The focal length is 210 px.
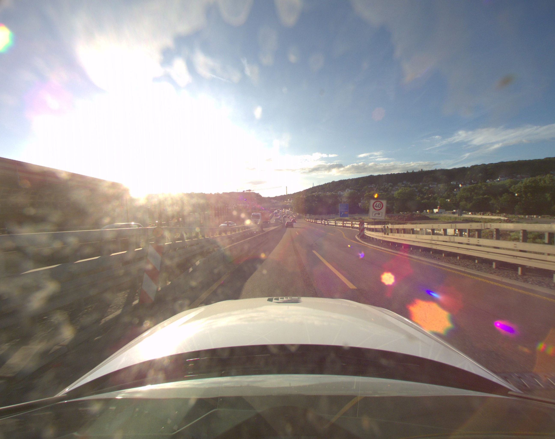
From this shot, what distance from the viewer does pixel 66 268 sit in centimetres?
300

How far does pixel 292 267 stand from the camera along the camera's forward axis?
6872 mm

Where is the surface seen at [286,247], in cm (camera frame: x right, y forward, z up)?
(30, 1224, -170)

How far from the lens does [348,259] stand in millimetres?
8421

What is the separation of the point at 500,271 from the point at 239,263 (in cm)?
796

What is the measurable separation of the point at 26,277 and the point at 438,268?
9087 millimetres

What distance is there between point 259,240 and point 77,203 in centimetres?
2200

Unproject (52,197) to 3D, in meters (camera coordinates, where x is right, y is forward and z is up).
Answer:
(-23.85, 21.67, 2.11)

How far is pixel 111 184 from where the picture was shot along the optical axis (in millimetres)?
23829

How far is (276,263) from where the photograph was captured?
25.0ft

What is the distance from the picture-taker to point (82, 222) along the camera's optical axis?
82.7ft

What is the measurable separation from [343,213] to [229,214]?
1868 inches

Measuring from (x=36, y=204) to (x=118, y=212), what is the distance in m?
7.63

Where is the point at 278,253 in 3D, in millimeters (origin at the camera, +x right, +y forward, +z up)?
(-127, 10135, -1676)

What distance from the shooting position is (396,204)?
16269 millimetres

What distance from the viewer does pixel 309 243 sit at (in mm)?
14263

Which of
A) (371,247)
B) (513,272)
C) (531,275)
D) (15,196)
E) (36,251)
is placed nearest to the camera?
(36,251)

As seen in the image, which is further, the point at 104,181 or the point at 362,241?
the point at 104,181

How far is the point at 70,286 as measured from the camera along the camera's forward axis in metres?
2.98

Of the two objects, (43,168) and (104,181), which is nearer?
(43,168)

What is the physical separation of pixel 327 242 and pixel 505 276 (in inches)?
398

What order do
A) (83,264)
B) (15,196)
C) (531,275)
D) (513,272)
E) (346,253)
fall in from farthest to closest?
(15,196), (346,253), (513,272), (531,275), (83,264)

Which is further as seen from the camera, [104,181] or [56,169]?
[104,181]
